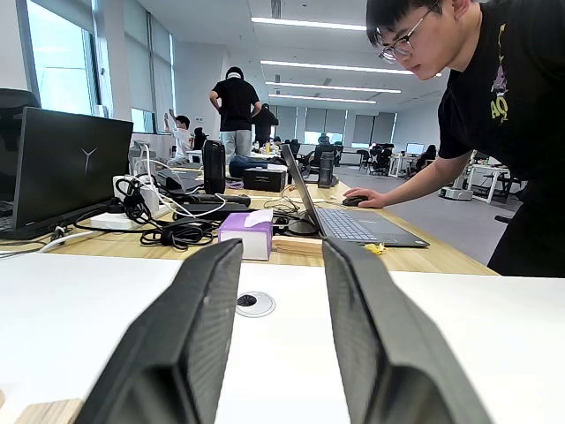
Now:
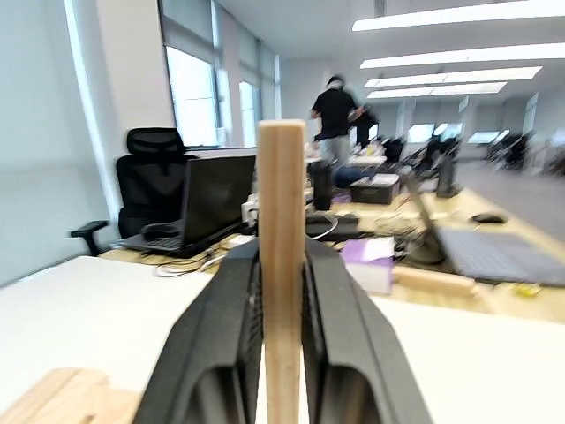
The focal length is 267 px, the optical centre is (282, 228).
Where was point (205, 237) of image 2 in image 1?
[55, 215]
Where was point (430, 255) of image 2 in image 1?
[306, 228]
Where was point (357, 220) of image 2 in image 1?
[247, 201]
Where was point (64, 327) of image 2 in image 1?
out of view
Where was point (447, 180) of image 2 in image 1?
[327, 173]
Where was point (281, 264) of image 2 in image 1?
moved
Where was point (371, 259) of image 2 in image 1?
[250, 226]
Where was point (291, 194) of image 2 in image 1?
moved
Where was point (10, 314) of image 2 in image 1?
out of view
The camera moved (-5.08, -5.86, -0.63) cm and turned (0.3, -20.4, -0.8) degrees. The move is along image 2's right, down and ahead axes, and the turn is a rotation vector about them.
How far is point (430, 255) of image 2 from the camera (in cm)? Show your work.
Same point in image 1: (306, 228)
Lens distortion: small
With the camera's turn undone = (306, 228) rotated by (-0.3, 20.4, 0.8) degrees = (410, 231)
Disparity in y = 231 - 255 = -24 px
Pixels from centre = 231 - 228 = 3 px
Depth = (focal length * move down - pixels from centre * move ahead) / disparity = (267 * (-5.86) - 3 * (-0.63)) / (-24) = (-1564.62 - (-1.89)) / (-24) = -1562.73 / (-24) = 65.1 cm
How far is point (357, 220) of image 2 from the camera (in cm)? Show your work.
Same point in image 1: (247, 201)
Lens distortion: small
With the camera's turn undone = (247, 201) rotated by (-0.3, 20.4, 0.8) degrees = (344, 202)
Disparity in y = 202 - 220 = -18 px
Pixels from centre = 202 - 228 = -26 px
Depth = (focal length * move down - pixels from centre * move ahead) / disparity = (267 * (-5.86) - (-26) * (-0.63)) / (-18) = (-1564.62 - 16.38) / (-18) = -1581 / (-18) = 87.8 cm
